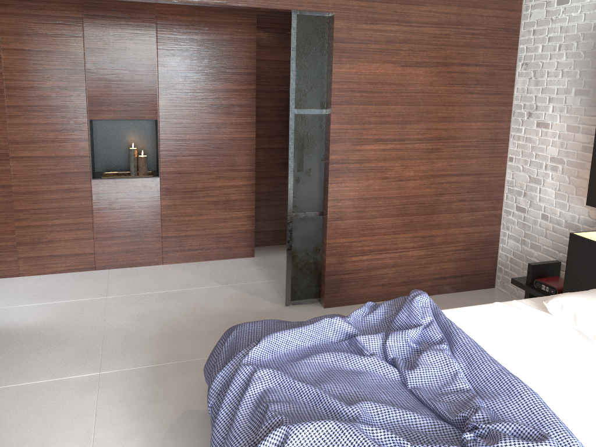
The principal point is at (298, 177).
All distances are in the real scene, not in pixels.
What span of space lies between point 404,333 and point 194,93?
297cm

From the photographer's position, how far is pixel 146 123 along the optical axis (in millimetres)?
4698

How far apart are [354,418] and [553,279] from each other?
92.8 inches

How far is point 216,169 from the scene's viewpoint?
4606 millimetres

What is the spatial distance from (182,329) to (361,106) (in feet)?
6.39

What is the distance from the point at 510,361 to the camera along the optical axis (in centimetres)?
229

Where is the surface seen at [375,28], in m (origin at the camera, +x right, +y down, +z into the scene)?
(0.53, -1.02, 3.52)

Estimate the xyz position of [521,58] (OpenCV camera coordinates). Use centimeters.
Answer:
(169, -90, 389)

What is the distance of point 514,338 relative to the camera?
2.50 m

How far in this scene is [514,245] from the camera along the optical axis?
4.03 metres

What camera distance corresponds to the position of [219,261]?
187 inches

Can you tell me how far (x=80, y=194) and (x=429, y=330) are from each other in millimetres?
3199

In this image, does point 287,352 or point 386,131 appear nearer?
point 287,352

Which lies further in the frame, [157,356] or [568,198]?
[568,198]

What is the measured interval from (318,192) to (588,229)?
1807mm

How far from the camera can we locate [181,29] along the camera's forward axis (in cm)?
430

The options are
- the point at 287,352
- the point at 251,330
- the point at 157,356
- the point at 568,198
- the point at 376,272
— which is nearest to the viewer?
the point at 287,352

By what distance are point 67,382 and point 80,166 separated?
196 cm

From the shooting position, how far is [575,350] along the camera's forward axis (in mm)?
2403

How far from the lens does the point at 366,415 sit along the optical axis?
1.68 m

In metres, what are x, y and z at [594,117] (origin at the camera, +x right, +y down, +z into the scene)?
(1.90, -0.39, 3.30)

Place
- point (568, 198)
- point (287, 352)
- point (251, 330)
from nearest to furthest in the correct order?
1. point (287, 352)
2. point (251, 330)
3. point (568, 198)

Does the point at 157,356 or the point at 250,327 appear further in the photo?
the point at 157,356
